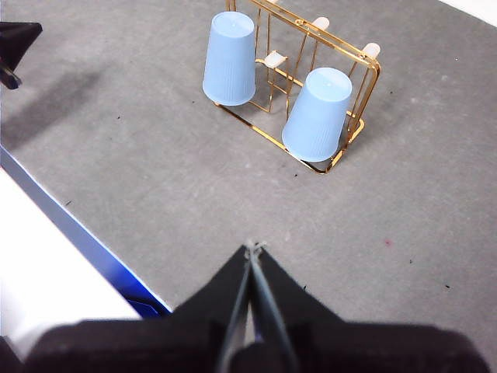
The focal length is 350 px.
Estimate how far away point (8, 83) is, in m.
0.466
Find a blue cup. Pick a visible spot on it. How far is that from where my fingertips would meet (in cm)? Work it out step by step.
Where the fingertips would meet: pixel (254, 253), depth: about 13.4 cm
Blue cup: pixel (228, 85), depth: about 48.8 cm
Forward = object depth - fingertip depth = 48.8 - 13.4 = 35.4 cm
Right of the fingertips: about -3.6 cm
Down from the fingertips: about -16.6 cm
Total distance = sqrt(forward^2 + right^2 + down^2) = sqrt(35.4^2 + (-3.6)^2 + (-16.6)^2) = 39.3 cm
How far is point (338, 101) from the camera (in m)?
0.402
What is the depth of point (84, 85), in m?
0.589
